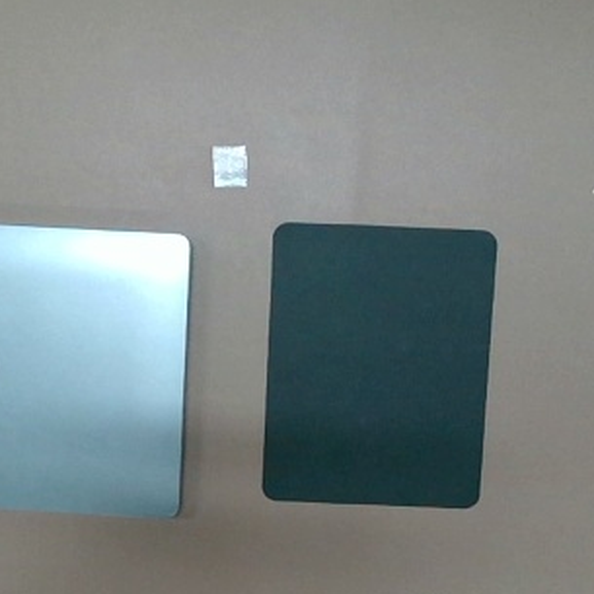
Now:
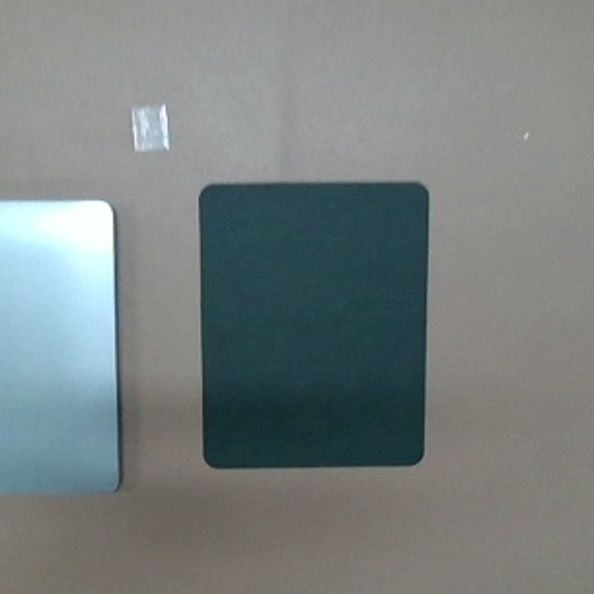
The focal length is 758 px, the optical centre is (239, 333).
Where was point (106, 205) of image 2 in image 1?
[183, 238]
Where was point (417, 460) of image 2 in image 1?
[471, 504]
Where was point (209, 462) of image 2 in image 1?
[267, 494]
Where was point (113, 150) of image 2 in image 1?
[193, 186]
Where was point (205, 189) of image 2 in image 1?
[279, 227]
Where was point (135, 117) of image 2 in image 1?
[216, 155]
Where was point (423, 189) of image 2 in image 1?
[491, 238]
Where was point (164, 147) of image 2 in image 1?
[242, 185]
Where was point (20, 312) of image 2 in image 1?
[94, 337]
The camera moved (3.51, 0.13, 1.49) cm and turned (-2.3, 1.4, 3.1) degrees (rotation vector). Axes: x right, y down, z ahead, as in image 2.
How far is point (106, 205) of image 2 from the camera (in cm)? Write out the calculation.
In image 1: (183, 238)
Lens distortion: small
Corrected for the turn = (183, 238) rotated by (2.3, -1.4, -3.1) degrees = (158, 210)
Parallax in x = 158 - 106 = 52 px
Pixels from centre = 158 - 239 = -81 px
Depth = (focal length * move right - pixels from centre * move ahead) / parallax = (758 * 3.51 - (-81) * 1.49) / 52 = (2660.58 - (-120.69)) / 52 = 2781.27 / 52 = 53.5 cm
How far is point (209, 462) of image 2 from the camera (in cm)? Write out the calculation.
In image 1: (267, 494)
Lens distortion: small
Corrected for the turn = (267, 494) rotated by (2.3, -1.4, -3.1) degrees = (256, 461)
Parallax in x = 256 - 209 = 47 px
Pixels from centre = 256 - 239 = 17 px
Depth = (focal length * move right - pixels from centre * move ahead) / parallax = (758 * 3.51 - 17 * 1.49) / 47 = (2660.58 - 25.33) / 47 = 2635.25 / 47 = 56.1 cm
